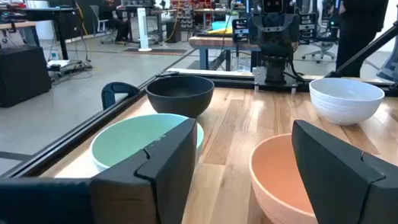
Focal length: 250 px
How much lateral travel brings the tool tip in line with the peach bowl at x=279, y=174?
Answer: right: 0.059 metres
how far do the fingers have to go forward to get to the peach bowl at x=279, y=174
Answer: approx. 0.177 metres
